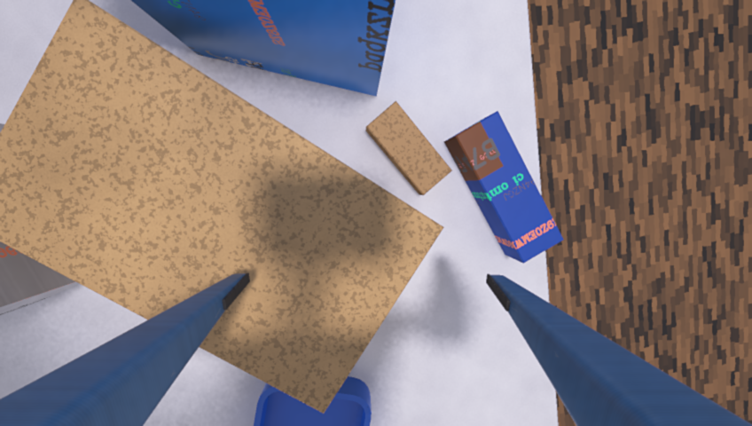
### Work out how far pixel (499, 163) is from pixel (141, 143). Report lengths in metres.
Approx. 0.184 meters.

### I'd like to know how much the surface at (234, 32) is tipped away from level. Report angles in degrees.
Approx. 90 degrees.

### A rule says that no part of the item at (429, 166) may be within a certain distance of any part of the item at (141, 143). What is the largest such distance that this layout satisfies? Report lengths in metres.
Approx. 0.012 meters.

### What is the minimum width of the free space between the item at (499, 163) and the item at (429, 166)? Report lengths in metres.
Approx. 0.008 meters.

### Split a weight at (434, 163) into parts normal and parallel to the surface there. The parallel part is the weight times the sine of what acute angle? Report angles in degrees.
Approx. 0 degrees.

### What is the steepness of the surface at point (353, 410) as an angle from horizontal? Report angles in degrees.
Approx. 0 degrees.

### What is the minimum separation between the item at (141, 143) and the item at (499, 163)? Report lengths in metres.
Approx. 0.039 meters.

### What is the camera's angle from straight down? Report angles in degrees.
Approx. 6 degrees.

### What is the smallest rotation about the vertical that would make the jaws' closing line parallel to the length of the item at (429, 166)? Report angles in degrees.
Approx. 49 degrees.

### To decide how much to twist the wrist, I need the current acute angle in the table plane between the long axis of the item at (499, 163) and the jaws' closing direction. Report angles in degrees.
Approx. 60 degrees.

